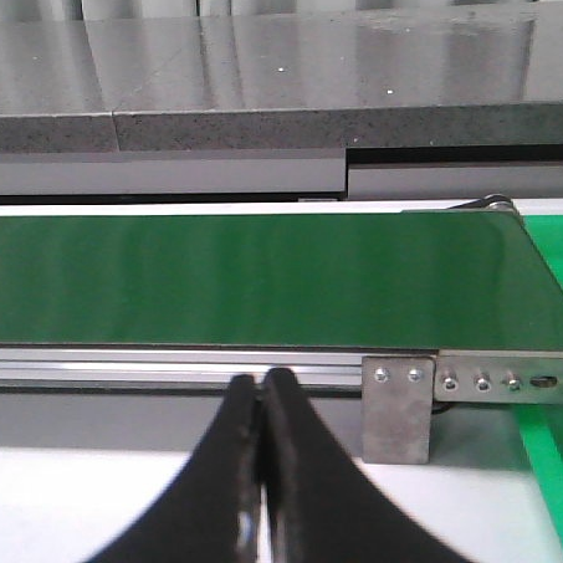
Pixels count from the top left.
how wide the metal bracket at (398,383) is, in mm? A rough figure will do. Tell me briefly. Something like 33mm.
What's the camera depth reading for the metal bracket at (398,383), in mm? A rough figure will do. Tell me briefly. Its depth is about 297mm.
